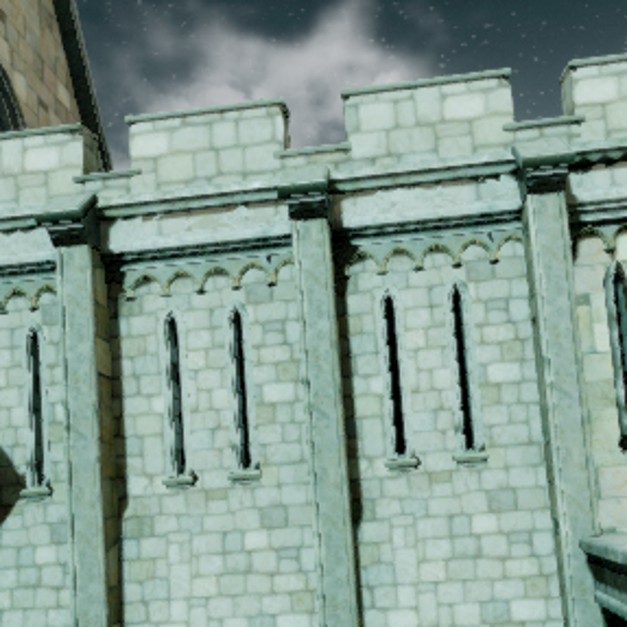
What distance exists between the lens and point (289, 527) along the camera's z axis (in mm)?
9502

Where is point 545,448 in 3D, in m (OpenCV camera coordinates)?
(3.18, 1.87, 9.27)

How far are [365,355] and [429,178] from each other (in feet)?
8.60

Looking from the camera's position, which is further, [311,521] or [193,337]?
[193,337]

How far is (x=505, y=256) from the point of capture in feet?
33.3

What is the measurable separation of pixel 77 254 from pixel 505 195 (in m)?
6.10

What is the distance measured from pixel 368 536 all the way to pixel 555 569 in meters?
2.58

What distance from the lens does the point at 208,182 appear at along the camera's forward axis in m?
10.8

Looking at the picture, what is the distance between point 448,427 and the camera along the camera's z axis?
31.5 feet

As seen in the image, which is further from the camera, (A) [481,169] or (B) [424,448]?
(A) [481,169]

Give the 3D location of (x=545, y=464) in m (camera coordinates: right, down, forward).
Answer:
(3.20, 2.09, 9.29)

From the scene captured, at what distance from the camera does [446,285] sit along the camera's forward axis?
10.1 meters

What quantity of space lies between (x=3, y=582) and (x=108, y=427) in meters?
2.74

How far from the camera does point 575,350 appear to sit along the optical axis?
29.8 feet

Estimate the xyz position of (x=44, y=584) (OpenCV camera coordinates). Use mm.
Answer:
(-3877, 3927, 9732)

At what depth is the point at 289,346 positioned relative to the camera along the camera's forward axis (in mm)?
10239

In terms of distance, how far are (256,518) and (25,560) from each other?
3463 millimetres

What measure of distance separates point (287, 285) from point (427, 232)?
7.04 ft

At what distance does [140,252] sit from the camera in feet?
35.0

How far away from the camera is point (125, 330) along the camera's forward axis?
10.6m

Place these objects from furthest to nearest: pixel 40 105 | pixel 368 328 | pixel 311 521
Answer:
pixel 40 105 → pixel 368 328 → pixel 311 521

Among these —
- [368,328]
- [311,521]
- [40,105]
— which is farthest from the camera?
[40,105]
